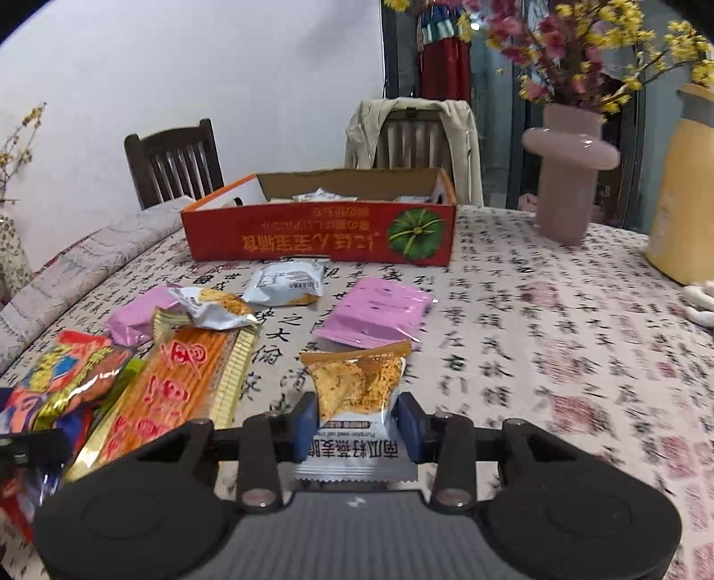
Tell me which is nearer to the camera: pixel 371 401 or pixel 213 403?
pixel 371 401

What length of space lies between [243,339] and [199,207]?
0.25m

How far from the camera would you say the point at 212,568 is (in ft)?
0.12

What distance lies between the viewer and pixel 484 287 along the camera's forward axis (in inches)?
12.00

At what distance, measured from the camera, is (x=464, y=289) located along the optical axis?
302 millimetres

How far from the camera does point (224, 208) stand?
0.34 metres

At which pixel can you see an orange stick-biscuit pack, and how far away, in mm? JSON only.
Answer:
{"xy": [179, 388], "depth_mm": 188}

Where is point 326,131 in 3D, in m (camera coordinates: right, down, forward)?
(-0.176, -1.034, 1.593)

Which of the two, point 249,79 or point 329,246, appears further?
point 249,79

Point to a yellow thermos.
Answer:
[683, 196]

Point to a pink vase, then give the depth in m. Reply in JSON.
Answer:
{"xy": [567, 179], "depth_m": 0.357}

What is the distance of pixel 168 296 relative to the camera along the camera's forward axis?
27.9cm

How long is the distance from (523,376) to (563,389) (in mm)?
31

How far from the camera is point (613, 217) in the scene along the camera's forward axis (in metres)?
2.62

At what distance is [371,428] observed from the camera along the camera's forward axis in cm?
12.4

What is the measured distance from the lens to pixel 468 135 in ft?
3.37

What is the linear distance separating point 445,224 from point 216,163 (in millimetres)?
1073

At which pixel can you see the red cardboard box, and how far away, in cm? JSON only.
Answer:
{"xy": [321, 243], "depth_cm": 35.0}

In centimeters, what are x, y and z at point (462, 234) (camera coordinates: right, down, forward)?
(14.0, -11.7, 42.3)

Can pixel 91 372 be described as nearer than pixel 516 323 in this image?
Yes

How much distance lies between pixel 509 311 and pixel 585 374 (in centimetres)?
9.1
